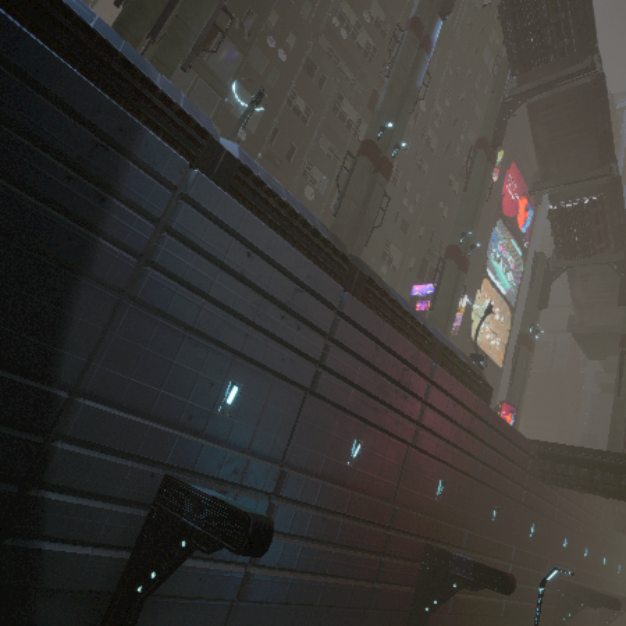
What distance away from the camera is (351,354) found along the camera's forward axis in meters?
15.1

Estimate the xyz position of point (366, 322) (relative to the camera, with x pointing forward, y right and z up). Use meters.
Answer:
(15.47, 1.92, -0.36)

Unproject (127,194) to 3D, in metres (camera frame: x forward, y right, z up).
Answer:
(10.31, -4.01, 2.56)

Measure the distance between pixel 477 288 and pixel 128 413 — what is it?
37.2 metres

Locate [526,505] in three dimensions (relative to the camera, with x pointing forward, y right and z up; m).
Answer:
(24.42, 12.53, -11.30)

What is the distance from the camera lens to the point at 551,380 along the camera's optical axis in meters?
60.1

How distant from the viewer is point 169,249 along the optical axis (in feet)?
35.7

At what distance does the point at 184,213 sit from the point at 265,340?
385 centimetres

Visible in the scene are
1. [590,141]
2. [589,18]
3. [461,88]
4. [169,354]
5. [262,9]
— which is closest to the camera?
[169,354]

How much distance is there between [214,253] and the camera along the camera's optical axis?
11.7m

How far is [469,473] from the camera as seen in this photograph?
19988 millimetres

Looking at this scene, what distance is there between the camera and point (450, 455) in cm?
1888

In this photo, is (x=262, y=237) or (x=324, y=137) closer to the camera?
(x=262, y=237)

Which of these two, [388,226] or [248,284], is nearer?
[248,284]

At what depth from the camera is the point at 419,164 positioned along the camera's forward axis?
3793cm

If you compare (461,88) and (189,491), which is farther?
(461,88)

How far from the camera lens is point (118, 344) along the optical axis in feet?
33.5

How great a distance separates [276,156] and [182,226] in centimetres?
1742

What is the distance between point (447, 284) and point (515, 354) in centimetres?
1262

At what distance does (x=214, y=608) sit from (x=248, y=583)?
3.26ft

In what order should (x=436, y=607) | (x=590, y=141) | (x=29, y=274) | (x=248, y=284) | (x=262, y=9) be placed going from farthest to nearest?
(x=590, y=141) → (x=262, y=9) → (x=436, y=607) → (x=248, y=284) → (x=29, y=274)

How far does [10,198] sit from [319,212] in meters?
22.1

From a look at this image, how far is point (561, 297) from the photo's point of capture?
67883 millimetres
